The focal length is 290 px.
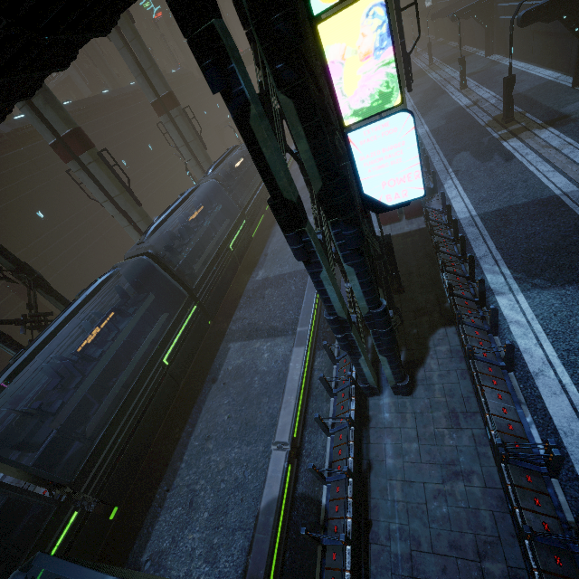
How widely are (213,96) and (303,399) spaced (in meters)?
60.6

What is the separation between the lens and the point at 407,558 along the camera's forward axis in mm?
5969

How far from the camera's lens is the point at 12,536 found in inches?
346

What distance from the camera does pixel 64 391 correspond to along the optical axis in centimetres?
1014

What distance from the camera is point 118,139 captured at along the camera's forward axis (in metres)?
33.2

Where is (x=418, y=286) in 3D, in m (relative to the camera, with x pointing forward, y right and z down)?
(11.23, 5.00, -0.12)

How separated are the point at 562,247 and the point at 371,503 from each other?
404 inches

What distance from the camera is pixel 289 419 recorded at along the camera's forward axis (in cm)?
975

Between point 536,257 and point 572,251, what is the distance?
0.95m

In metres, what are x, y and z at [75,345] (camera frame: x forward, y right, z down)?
(20.20, -14.93, 3.88)

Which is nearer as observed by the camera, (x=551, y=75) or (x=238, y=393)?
(x=238, y=393)

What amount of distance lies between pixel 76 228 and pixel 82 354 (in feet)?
75.7

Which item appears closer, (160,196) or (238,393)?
(238,393)

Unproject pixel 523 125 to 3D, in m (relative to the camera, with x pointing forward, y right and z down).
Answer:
(17.03, 13.76, -9.66)

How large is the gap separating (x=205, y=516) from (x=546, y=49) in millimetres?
35176

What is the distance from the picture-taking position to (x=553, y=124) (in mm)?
15719

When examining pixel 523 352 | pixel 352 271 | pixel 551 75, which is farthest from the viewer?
pixel 551 75

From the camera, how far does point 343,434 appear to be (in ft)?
25.4

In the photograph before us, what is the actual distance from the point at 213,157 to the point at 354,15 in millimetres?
52758

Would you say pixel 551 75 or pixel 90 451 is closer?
pixel 90 451

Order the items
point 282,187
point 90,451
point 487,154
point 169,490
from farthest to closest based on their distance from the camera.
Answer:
point 487,154 > point 169,490 > point 90,451 > point 282,187

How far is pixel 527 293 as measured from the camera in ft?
30.0

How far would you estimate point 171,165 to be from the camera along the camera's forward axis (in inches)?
1583
